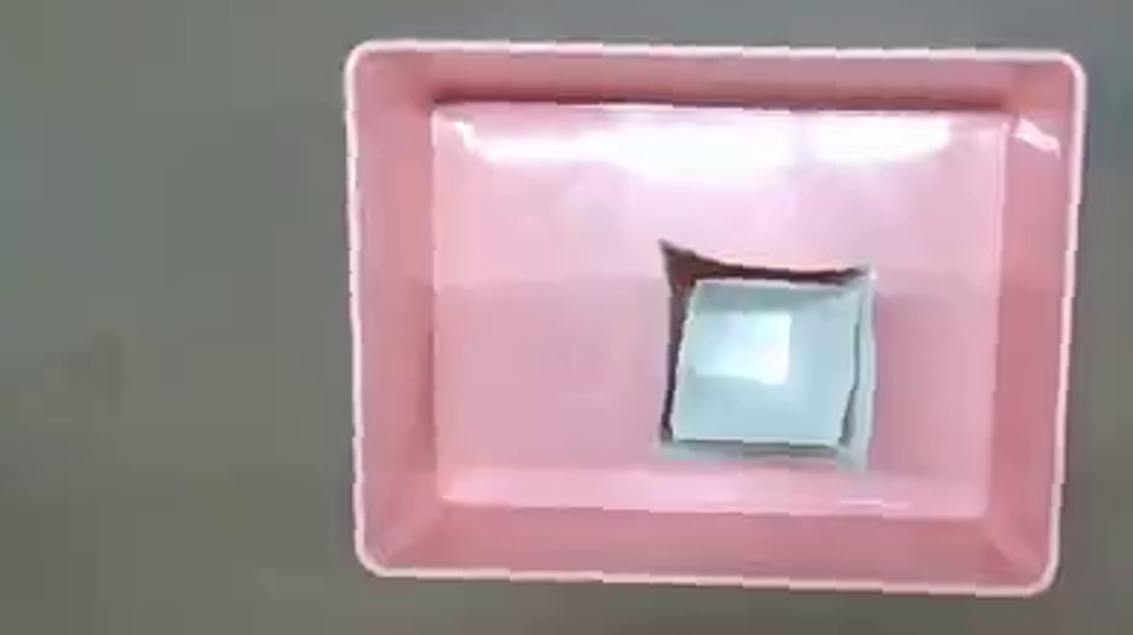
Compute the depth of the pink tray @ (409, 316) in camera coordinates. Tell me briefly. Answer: The distance from the camera to the pink tray @ (409, 316) is 56.4 cm.
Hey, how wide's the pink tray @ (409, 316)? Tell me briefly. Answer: The pink tray @ (409, 316) is approximately 32.1 cm in width.
